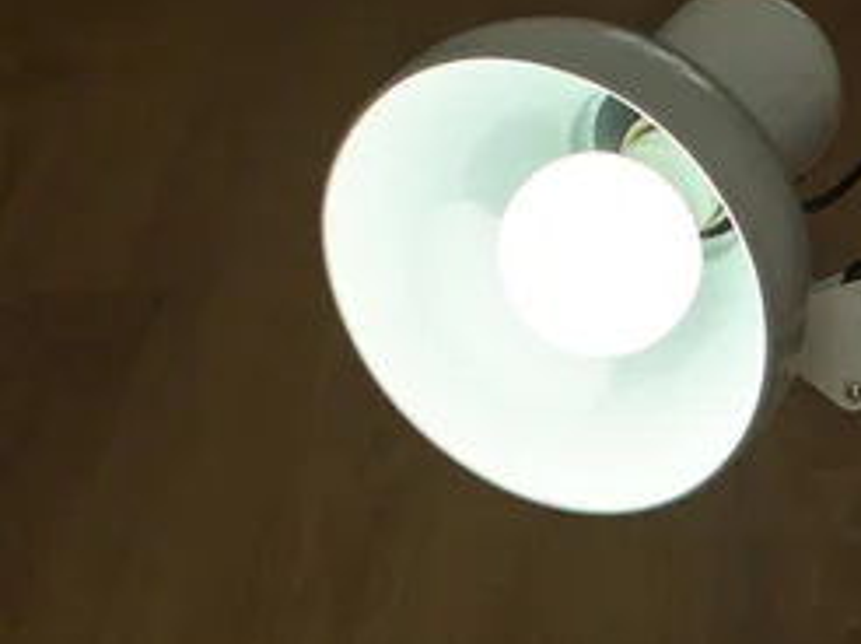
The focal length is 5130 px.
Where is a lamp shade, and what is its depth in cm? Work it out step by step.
Position in the image: (586, 243)
Opposite edges: (421, 432), (792, 8)
Span in the image = √((792 − 421)² + (432 − 8)²) = 563 px
Physical span ≈ 17.6 cm
Distance = focal length × physical span ÷ span in the image = 5130 × 17.6 ÷ 563 = 160.4 cm
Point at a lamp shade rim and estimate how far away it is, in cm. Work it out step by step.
Position in the image: (631, 421)
Opposite edges: (442, 43), (712, 477)
Span in the image = √((712 − 442)² + (477 − 43)²) = 511 px
Physical span ≈ 15.7 cm
Distance = focal length × physical span ÷ span in the image = 5130 × 15.7 ÷ 511 = 157.6 cm
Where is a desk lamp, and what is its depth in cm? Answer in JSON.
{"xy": [649, 379], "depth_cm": 161.9}
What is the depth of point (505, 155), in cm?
160.8
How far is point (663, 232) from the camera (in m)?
1.553
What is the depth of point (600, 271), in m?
1.558
